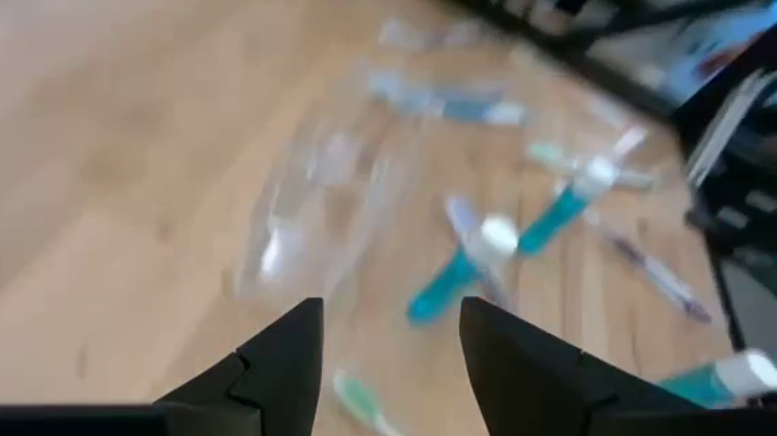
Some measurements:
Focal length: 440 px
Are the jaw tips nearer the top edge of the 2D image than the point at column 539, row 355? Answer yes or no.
Yes.
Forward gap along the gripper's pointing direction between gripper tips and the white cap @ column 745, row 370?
The white cap @ column 745, row 370 is 11.5 centimeters ahead.
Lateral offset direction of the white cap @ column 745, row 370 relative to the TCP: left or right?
It's right for the white cap @ column 745, row 370.
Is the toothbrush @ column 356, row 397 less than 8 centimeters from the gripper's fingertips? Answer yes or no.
no
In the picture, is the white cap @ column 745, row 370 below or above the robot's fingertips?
In the picture, the white cap @ column 745, row 370 is below the robot's fingertips.
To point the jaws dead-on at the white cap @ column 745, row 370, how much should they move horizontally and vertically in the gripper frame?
In the tool frame, pointing the fingers straight at the white cap @ column 745, row 370 calls for a shift of 22.1 centimeters to the right and 10.5 centimeters down.
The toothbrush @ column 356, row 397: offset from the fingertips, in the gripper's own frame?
Move the gripper 0.7 centimeters to the left, 12.2 centimeters down and 11.3 centimeters forward.
